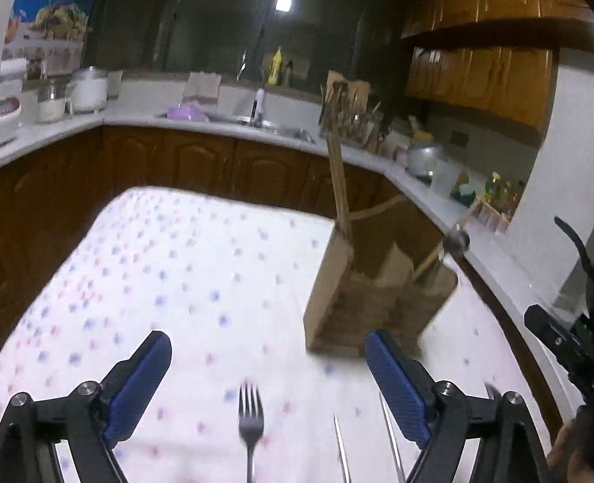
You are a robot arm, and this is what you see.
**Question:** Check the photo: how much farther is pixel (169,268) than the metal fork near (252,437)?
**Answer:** Approx. 15.5cm.

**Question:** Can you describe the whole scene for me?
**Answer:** It's a kitchen with dark wooden cabinets and a pale countertop running around the back and right side, under a dark window. In front is a table with a white spotted cover, holding a fork, some thin metal utensils and a brown open-topped holder. Black and blue gripper fingers show at the bottom edge.

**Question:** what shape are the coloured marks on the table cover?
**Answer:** They're small, roughly round spots.

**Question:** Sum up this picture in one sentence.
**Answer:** A two-fingered gripper faces a spotted table with a fork and a brown holder on it, in a kitchen with wooden cabinets.

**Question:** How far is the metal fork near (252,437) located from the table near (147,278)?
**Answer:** Approx. 23.8cm.

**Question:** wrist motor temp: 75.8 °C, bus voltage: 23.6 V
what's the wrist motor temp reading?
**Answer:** 75.8 °C

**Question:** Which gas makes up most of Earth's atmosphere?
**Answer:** Nitrogen makes up most of it, at about 78 percent.

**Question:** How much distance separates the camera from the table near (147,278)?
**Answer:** Approx. 31.7cm.

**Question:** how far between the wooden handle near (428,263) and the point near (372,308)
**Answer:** Approx. 10.2cm.

